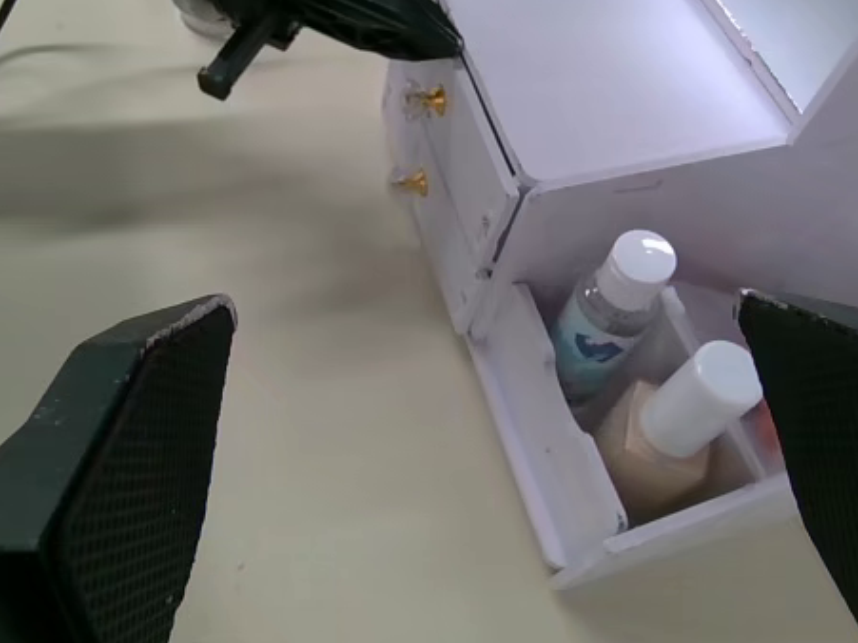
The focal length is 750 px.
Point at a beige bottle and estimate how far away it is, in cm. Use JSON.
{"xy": [659, 430], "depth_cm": 25.7}
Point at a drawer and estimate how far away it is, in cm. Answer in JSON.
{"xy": [579, 520], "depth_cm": 27.9}
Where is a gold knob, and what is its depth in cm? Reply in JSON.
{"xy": [413, 183], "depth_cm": 37.6}
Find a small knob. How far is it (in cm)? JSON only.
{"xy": [417, 101], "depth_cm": 35.3}
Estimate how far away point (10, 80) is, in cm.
41.6
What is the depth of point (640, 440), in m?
0.27
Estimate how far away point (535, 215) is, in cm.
27.7
